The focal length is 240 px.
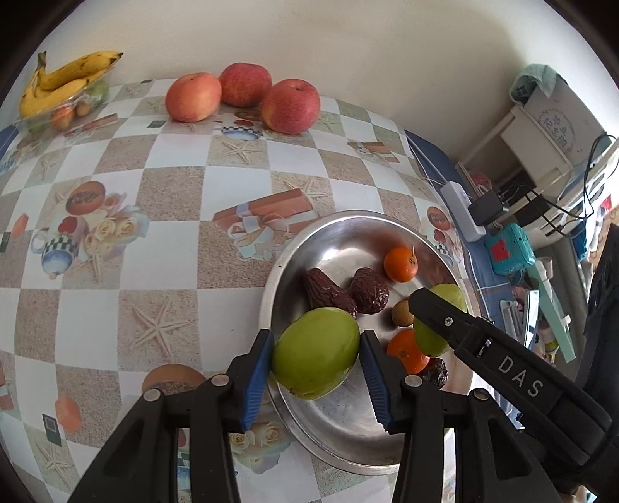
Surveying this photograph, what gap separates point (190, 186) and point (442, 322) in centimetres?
23.0

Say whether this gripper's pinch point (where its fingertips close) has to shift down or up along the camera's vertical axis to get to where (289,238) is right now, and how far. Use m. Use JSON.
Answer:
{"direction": "up", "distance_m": 0.066}

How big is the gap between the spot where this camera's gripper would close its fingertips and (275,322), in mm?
38

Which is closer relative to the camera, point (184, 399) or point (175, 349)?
point (184, 399)

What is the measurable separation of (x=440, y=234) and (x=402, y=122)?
1.077 feet

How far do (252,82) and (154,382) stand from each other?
355mm

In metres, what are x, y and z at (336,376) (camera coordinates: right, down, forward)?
(0.010, 0.047, 0.100)

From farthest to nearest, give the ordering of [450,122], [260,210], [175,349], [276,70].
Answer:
[450,122] > [276,70] > [260,210] > [175,349]

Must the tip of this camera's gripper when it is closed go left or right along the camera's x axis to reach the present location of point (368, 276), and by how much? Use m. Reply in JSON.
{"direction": "right", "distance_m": 0.046}

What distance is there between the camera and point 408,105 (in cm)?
40.4

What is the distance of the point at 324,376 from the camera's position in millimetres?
96

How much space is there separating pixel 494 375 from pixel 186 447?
0.603ft

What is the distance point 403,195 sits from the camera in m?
0.303

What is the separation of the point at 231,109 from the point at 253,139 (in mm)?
91

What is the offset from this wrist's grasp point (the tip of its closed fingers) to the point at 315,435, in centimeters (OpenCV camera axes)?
(0.1, 7.4, 0.1)

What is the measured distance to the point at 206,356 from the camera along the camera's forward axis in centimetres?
15.1

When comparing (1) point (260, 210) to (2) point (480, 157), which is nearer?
(1) point (260, 210)

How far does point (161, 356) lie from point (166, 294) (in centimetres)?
4.8

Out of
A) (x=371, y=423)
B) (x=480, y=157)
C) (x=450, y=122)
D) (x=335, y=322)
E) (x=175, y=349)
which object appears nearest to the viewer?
(x=335, y=322)

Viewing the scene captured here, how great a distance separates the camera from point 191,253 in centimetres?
17.5

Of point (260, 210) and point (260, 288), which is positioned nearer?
point (260, 288)

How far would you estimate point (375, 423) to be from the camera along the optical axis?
17.5cm

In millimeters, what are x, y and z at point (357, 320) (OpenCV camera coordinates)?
(40, 44, 211)

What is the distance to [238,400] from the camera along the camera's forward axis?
67 millimetres

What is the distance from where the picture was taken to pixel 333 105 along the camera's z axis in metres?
0.353

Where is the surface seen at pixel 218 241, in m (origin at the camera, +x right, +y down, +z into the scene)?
(-0.080, -0.026, 0.189)

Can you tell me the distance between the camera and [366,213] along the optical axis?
0.221 meters
